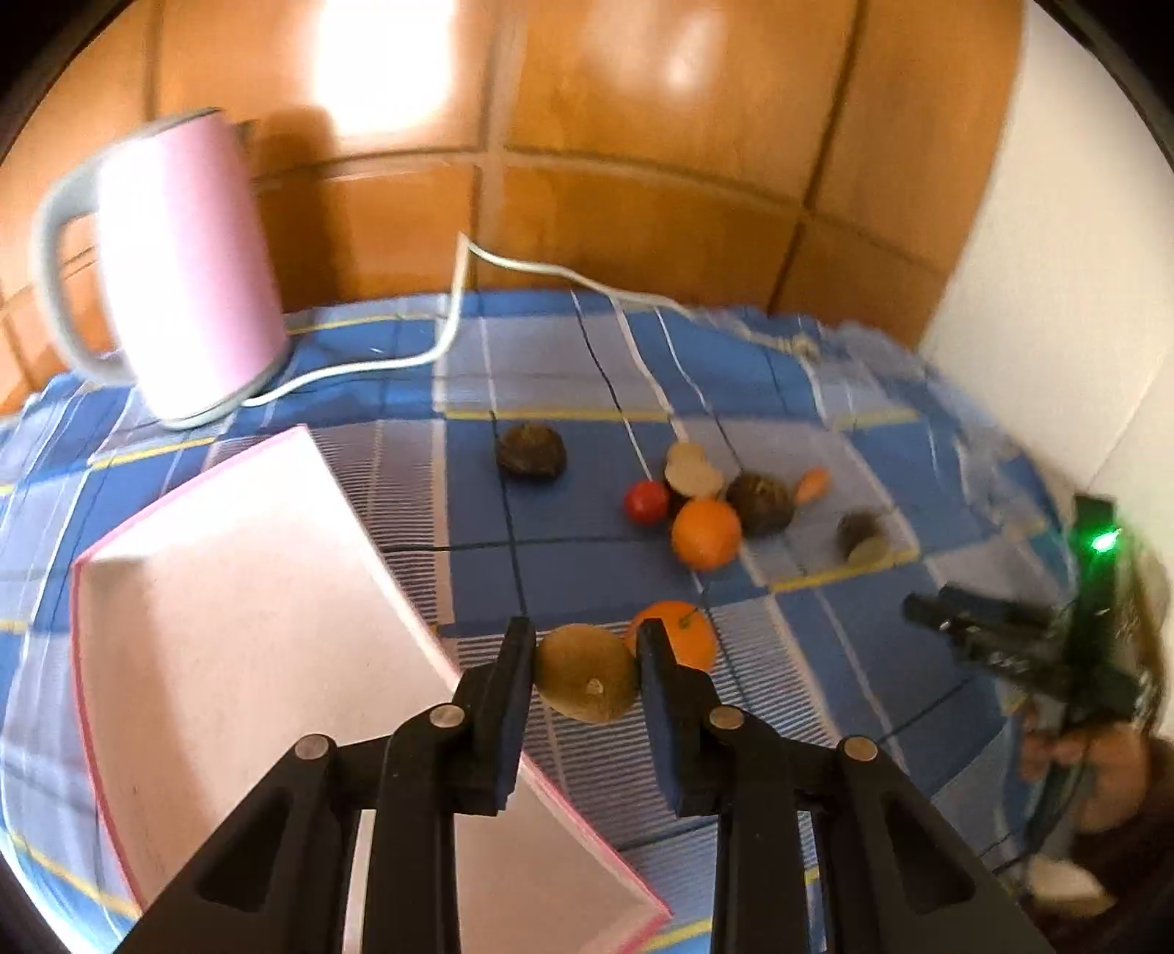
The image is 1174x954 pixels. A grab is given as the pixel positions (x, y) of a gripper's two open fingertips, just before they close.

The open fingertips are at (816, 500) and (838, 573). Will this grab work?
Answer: No

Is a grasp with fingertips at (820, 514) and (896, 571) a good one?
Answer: Yes

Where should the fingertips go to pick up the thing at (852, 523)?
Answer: [[831, 513], [889, 571]]

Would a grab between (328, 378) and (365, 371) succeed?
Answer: No

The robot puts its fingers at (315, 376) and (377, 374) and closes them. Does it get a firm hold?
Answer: No

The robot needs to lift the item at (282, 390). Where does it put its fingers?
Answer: [[341, 393], [349, 357]]

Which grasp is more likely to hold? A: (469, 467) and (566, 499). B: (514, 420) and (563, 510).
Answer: B

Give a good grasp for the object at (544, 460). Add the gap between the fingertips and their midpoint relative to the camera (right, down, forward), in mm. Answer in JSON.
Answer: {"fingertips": [[478, 456], [583, 467]], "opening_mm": 64, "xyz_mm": [-32, -31, 274]}

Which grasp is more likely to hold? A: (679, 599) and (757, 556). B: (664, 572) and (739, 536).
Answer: B

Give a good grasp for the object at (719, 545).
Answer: [[655, 520], [744, 574]]

